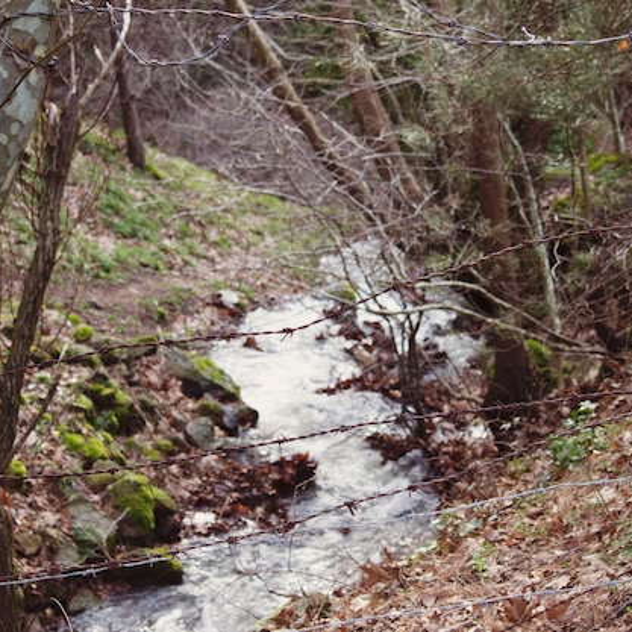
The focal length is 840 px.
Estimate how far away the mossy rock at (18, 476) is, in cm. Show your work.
Endpoints: (17, 459), (17, 489)
Actual span ≈ 26.1 cm
Apparent span = 489 − 459 = 30 px
Depth = focal length × actual span / apparent span = 840 × 26.1 / 30 = 730.8 cm
